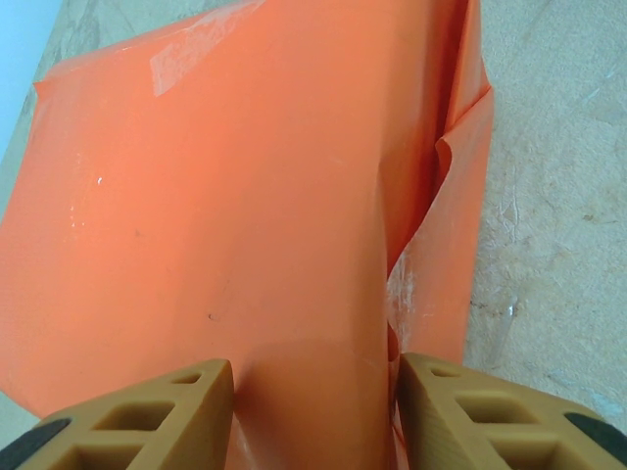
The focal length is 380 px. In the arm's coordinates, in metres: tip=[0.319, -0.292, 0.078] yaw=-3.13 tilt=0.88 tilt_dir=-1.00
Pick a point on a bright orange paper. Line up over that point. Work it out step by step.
Bright orange paper: pixel (225, 196)
Spot straight below the gripper: (312, 371)
Gap right in the picture ≈ -0.018 m
Gap up in the picture ≈ 0.045 m
Picture right, in the arm's axes = (cos(yaw), sin(yaw)) = (cos(-3.13), sin(-3.13)) = (-1.000, -0.012)
Picture up, in the arm's axes = (-sin(yaw), cos(yaw)) = (0.012, -1.000)
Move = gap right * picture right + gap up * picture up = -0.018 * (-1.000, -0.012) + 0.045 * (0.012, -1.000) = (0.019, -0.045) m
Target = tip + move = (0.319, -0.292) + (0.019, -0.045) = (0.338, -0.337) m
Length of the move = sqrt(0.019^2 + (-0.045)^2) = 0.049 m
Lined up before the move (within 0.02 m)? 0.049 >= 0.02, so no
